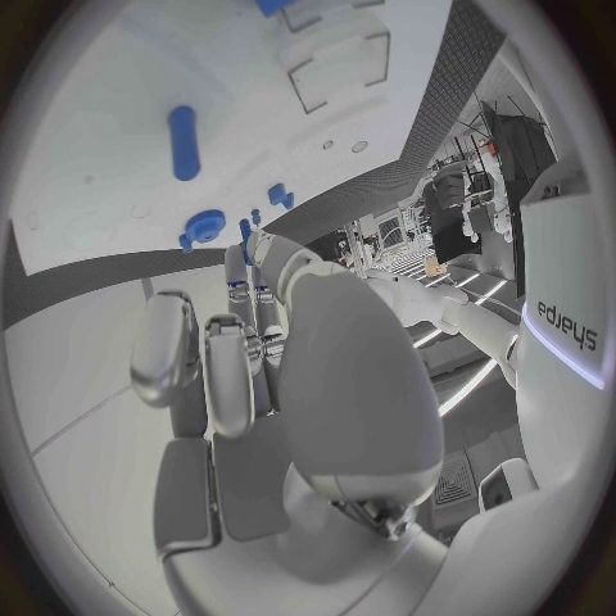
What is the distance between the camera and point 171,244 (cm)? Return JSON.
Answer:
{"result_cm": 22.5}
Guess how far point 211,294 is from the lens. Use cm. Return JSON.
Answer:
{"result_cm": 97.3}
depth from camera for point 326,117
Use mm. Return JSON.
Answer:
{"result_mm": 117}
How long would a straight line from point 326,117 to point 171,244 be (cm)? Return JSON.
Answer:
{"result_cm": 26.3}
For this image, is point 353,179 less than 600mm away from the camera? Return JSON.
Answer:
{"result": true}
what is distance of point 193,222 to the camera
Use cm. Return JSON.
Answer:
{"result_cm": 19.5}
